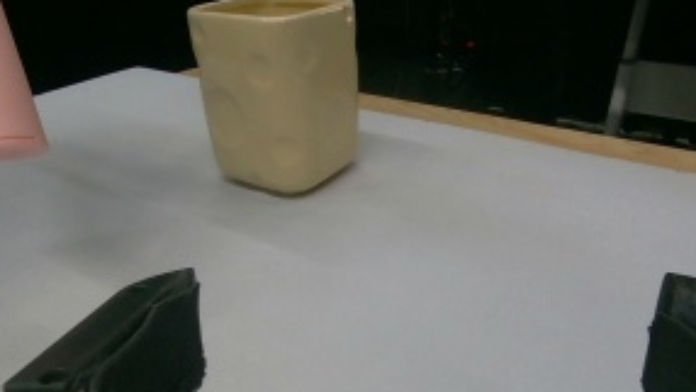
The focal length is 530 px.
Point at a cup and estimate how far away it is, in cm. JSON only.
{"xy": [271, 40], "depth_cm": 28.9}
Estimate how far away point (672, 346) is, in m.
0.09
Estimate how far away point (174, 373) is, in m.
0.08
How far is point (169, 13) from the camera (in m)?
0.93
